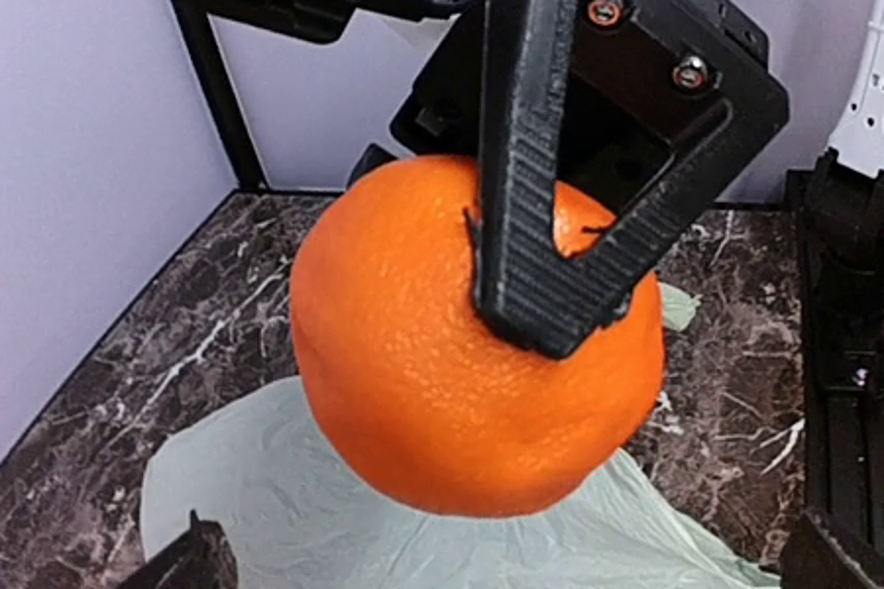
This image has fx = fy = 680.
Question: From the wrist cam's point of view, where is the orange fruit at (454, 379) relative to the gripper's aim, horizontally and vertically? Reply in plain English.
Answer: Needs 0.3 inches left and 0.9 inches up to point at the orange fruit at (454, 379).

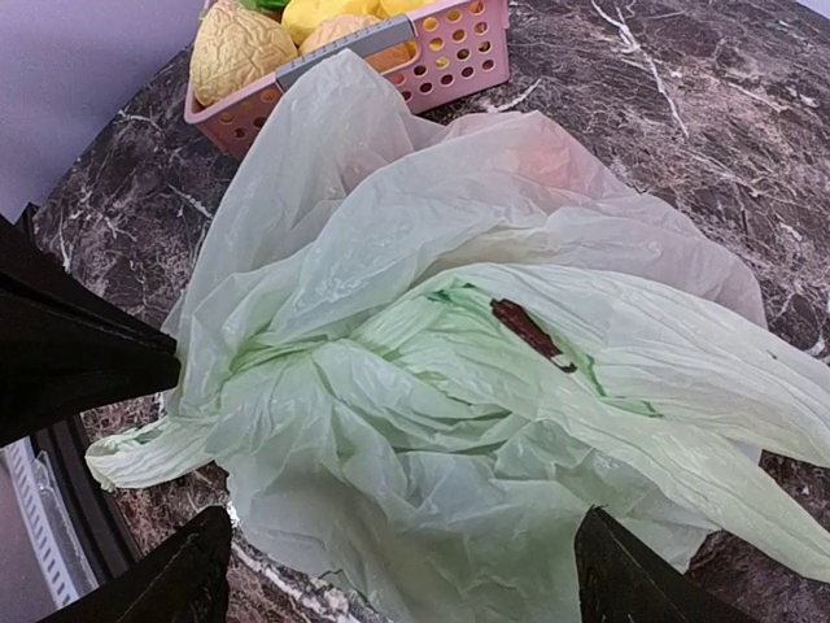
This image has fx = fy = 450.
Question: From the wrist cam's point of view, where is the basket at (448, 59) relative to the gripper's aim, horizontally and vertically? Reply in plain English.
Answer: Needs 1.0 inches right and 4.9 inches up to point at the basket at (448, 59).

